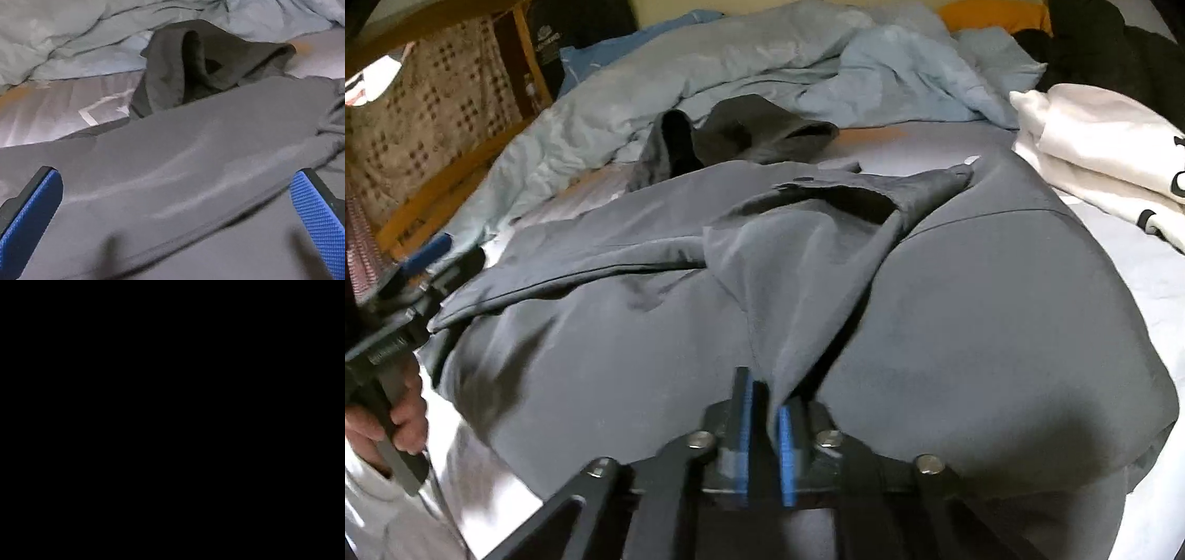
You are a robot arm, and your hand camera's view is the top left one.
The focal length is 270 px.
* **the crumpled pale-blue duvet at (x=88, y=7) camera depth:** 55 cm
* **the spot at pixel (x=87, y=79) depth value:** 53 cm
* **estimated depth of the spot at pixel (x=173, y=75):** 35 cm
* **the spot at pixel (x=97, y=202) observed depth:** 21 cm
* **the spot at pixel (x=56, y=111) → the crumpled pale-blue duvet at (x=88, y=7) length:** 28 cm
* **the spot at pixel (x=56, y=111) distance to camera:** 43 cm
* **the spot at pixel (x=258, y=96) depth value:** 29 cm
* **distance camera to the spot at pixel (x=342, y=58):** 41 cm
